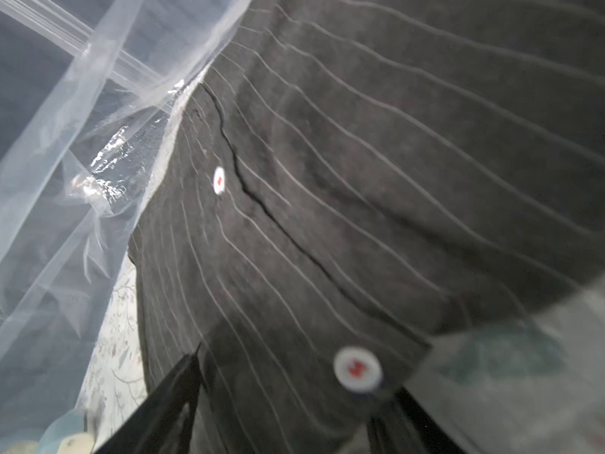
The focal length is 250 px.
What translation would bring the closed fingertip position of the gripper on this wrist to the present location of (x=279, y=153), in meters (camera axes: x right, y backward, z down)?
(-0.002, -0.003, -0.076)

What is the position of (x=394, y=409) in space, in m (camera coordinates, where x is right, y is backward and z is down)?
(0.024, -0.071, 0.046)

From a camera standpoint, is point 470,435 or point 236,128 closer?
point 470,435

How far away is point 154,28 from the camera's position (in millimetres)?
441

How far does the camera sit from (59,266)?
418 mm

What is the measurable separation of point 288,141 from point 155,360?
13.4 centimetres

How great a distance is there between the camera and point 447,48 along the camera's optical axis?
0.235 feet

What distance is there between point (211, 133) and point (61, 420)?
1.217 feet

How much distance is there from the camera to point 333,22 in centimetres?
9.7

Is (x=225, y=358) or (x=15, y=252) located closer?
(x=225, y=358)

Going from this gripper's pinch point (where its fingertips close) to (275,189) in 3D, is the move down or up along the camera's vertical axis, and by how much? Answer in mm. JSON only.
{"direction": "up", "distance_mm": 62}

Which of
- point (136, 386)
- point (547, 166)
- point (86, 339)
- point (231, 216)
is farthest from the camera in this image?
point (86, 339)

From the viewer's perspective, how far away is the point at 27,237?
1.276ft

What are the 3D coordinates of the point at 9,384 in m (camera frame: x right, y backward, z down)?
(-0.466, -0.369, 0.235)

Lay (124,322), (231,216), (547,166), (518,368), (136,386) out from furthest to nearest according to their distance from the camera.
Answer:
(124,322) → (136,386) → (231,216) → (518,368) → (547,166)

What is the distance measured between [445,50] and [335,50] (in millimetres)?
38

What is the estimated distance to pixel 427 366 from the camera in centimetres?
9.4

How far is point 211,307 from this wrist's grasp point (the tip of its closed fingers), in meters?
0.039

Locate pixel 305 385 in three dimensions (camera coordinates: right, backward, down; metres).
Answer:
(0.001, -0.082, 0.047)

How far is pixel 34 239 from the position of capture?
0.395m

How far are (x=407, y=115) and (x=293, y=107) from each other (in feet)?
0.148

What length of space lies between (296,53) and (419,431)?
0.127 m

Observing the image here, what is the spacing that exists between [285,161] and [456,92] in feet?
0.178

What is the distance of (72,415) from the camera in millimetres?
274

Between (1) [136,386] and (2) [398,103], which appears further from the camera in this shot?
(1) [136,386]

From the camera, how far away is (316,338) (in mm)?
84

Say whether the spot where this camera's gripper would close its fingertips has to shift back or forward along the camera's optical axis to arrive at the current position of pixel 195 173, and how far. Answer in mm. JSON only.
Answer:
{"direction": "forward", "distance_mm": 48}
